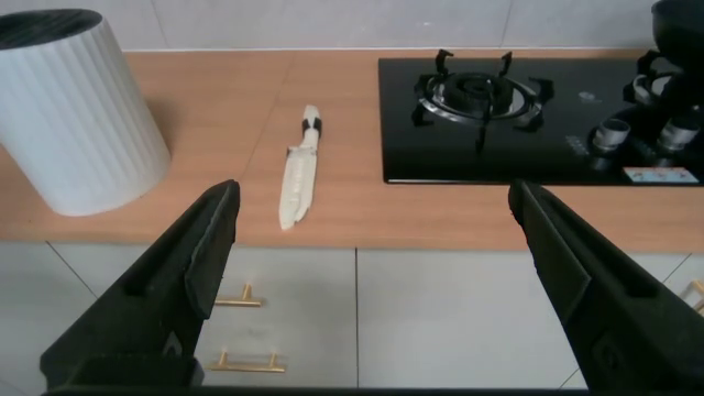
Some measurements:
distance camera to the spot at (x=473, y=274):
476 millimeters
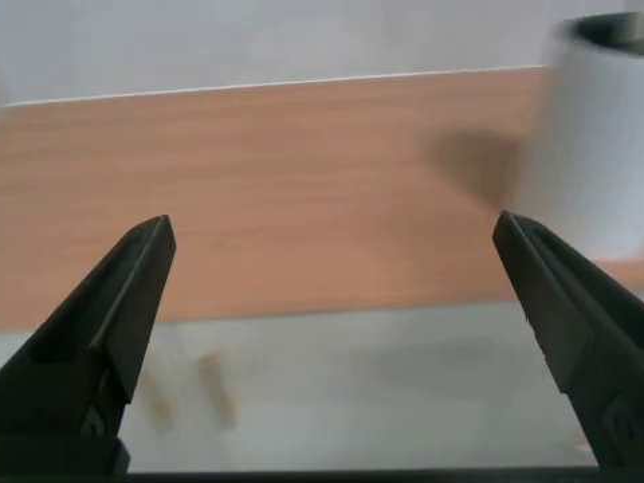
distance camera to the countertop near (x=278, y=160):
609 millimeters
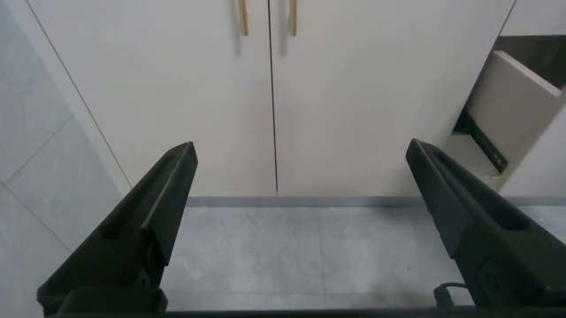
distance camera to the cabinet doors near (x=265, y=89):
563 millimeters
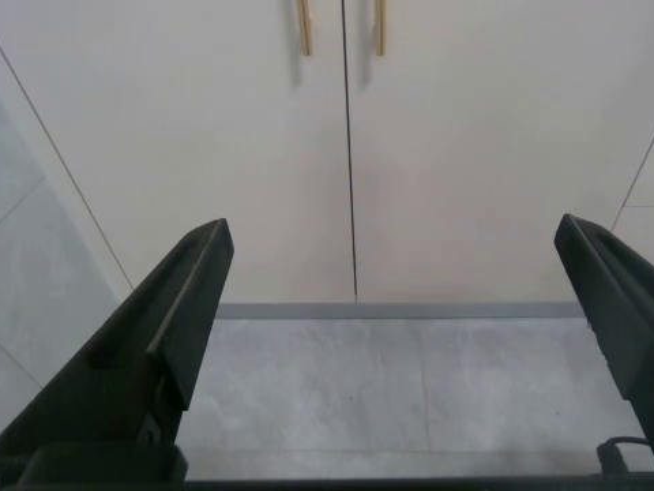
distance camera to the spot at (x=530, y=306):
855 millimeters
